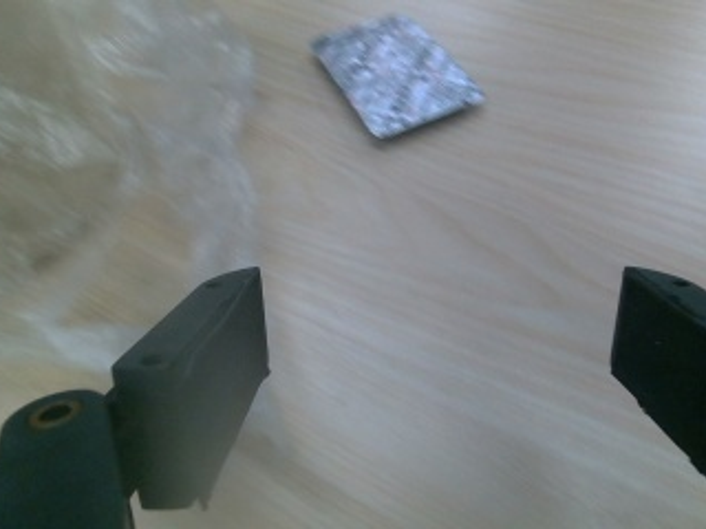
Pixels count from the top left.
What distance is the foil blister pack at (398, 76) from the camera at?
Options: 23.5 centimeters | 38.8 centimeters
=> 23.5 centimeters
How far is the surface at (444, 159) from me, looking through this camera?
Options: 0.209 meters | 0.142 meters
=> 0.209 meters
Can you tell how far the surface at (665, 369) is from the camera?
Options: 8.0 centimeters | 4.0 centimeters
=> 8.0 centimeters
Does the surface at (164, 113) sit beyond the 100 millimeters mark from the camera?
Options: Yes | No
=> Yes
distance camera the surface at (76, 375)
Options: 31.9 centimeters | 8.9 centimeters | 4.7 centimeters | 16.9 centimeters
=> 16.9 centimeters
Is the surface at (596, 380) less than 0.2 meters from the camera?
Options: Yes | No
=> Yes
